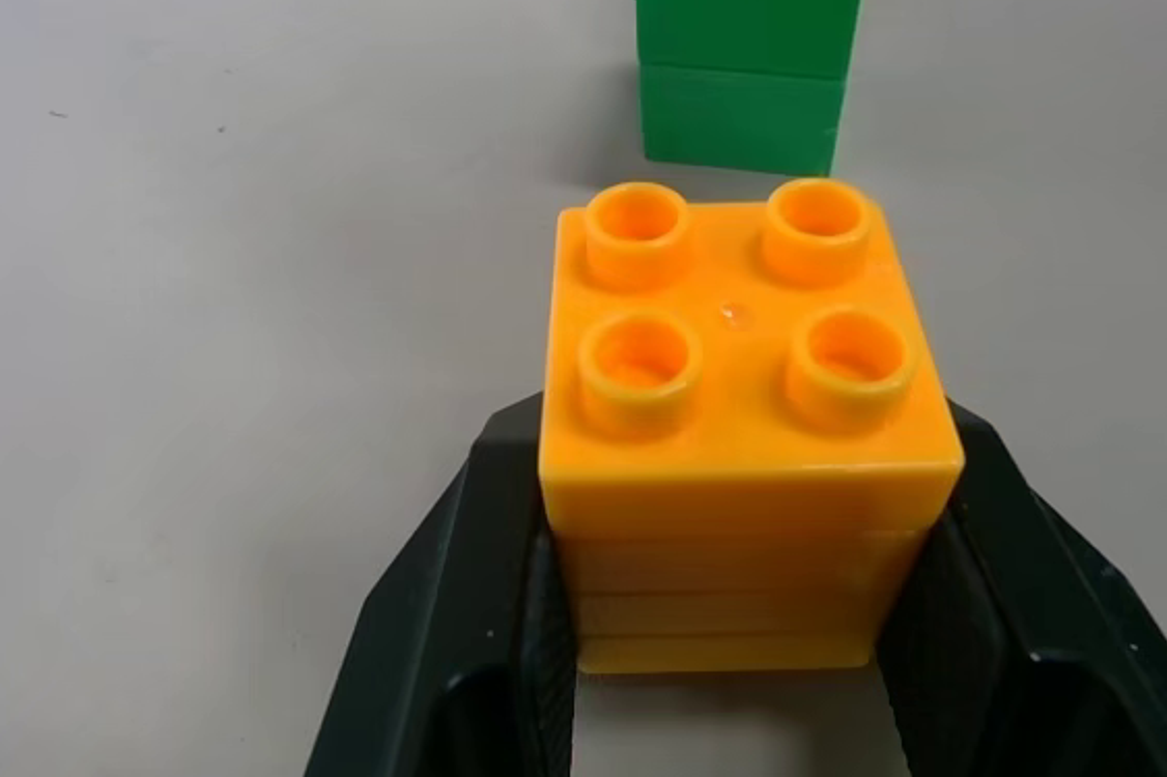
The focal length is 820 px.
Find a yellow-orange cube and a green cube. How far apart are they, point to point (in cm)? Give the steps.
Yellow-orange cube: at (741, 407), depth ≈ 6.5 cm
Green cube: at (755, 25), depth ≈ 9.3 cm
Gap in the image plane ≈ 4.3 cm
Depth gap = 9.3 - 6.5 = 2.8 cm
Total distance = √(gap in the image plane² + depth gap²) = √(4.3² + 2.8²) = 5.1 cm
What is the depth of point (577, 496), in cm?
6.3
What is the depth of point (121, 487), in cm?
8.6
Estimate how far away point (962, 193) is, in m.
0.10
